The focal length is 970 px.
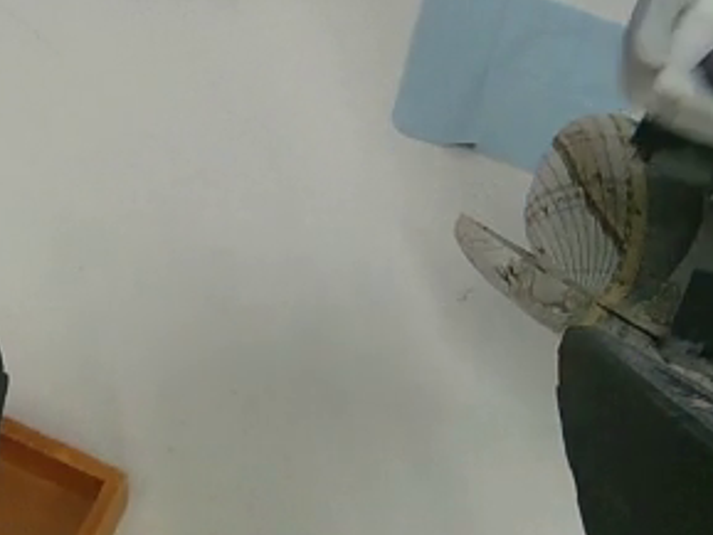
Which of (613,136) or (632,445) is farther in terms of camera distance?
(613,136)

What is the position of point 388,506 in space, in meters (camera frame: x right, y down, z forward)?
(0.013, 0.105, 0.431)

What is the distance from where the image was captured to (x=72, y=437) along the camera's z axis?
1.362 feet

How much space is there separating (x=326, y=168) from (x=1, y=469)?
22.0 centimetres

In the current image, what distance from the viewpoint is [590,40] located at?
58.9cm

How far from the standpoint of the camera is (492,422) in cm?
46.0

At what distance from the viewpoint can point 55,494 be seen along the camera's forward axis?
40.0 cm

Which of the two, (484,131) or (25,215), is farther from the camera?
(484,131)

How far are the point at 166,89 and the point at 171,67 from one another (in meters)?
0.016

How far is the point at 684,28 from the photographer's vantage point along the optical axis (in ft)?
0.597

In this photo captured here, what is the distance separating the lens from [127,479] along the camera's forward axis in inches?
14.69

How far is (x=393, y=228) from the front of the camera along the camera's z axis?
1.636ft

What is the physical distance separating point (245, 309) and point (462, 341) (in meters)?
0.107

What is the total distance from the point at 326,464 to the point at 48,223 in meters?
0.177

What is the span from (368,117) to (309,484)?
20.7 centimetres

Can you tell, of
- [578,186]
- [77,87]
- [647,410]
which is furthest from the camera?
[77,87]

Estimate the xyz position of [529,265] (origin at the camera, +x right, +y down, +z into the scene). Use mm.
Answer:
(57, -1, 328)

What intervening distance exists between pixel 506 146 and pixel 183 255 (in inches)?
7.55

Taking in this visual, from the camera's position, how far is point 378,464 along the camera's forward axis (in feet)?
1.440

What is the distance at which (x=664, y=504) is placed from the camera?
109 millimetres

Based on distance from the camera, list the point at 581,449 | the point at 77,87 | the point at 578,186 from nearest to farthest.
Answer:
the point at 581,449 → the point at 578,186 → the point at 77,87

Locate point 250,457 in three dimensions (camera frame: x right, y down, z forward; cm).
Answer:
(-4.7, 8.4, 42.8)

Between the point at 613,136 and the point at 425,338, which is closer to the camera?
the point at 613,136
